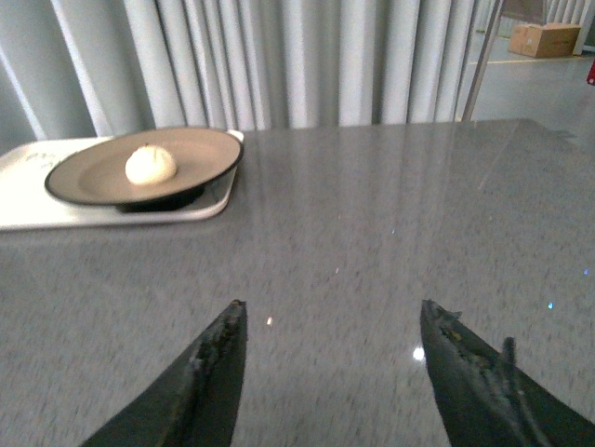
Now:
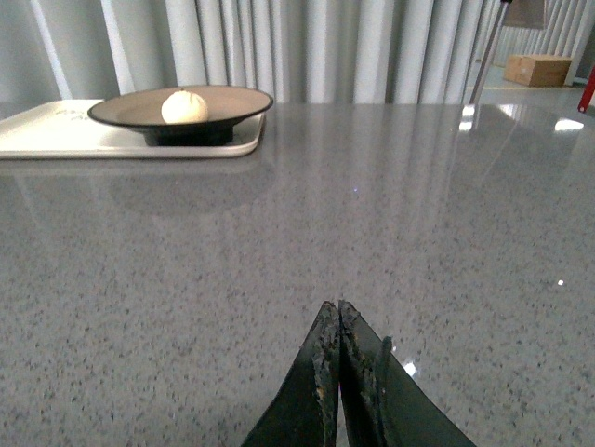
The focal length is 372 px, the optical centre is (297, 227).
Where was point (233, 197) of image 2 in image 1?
[198, 281]
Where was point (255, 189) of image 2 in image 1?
[222, 266]
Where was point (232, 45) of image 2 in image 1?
[206, 74]
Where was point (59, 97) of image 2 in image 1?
[34, 136]
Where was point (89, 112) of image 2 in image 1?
[46, 181]
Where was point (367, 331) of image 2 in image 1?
on the gripper
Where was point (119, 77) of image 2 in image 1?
[92, 113]
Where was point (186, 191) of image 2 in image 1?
[149, 272]
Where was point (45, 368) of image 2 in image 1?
out of view
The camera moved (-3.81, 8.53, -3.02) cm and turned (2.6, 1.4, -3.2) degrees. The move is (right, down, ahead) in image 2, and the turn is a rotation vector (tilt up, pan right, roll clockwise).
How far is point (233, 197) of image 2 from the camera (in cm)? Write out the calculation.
In image 1: (198, 281)
Lens distortion: small
Corrected for the turn = (198, 281) rotated by (-2.6, -1.4, 3.2) degrees = (184, 293)
Shift in y = 293 − 197 = 96 px
Pixels from centre = 293 − 227 = 66 px
Depth = (focal length × move down − pixels from centre × move ahead) ÷ shift = (372 × 8.53 − 66 × (-3.02)) ÷ 96 = (3173.16 − (-199.32)) ÷ 96 = 3372.48 ÷ 96 = 35.1 cm
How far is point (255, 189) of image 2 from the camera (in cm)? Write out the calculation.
In image 1: (222, 266)
Lens distortion: small
Corrected for the turn = (222, 266) rotated by (-2.6, -1.4, 3.2) degrees = (209, 279)
Shift in y = 279 − 189 = 90 px
Pixels from centre = 279 − 227 = 52 px
Depth = (focal length × move down − pixels from centre × move ahead) ÷ shift = (372 × 8.53 − 52 × (-3.02)) ÷ 90 = (3173.16 − (-157.04)) ÷ 90 = 3330.2 ÷ 90 = 37.0 cm
